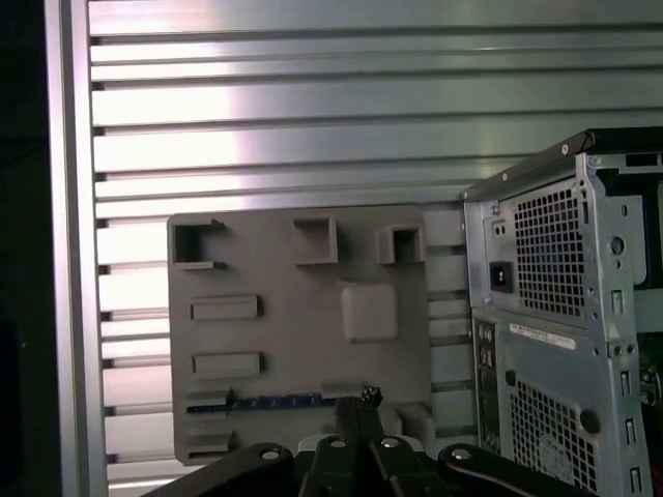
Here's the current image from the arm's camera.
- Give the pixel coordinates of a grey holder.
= (310, 312)
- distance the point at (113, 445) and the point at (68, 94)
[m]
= 0.298
